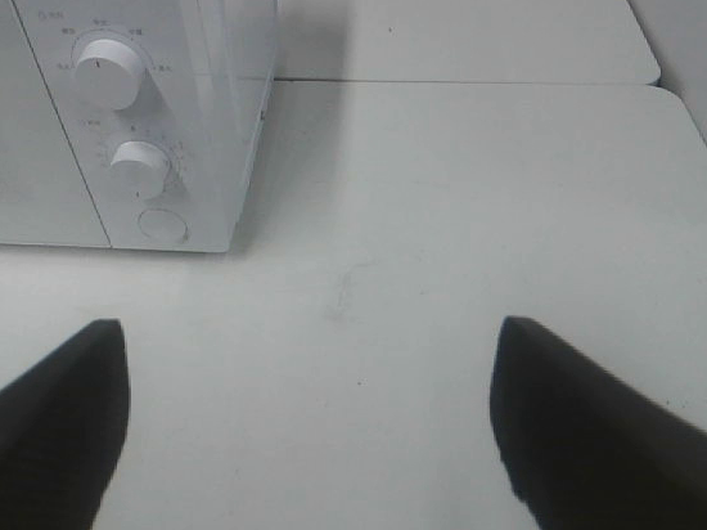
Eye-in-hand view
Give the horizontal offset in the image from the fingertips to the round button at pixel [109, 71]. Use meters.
0.103 meters to the left

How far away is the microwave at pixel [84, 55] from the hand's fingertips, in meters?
0.286 meters

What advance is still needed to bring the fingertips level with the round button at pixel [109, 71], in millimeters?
259 millimeters

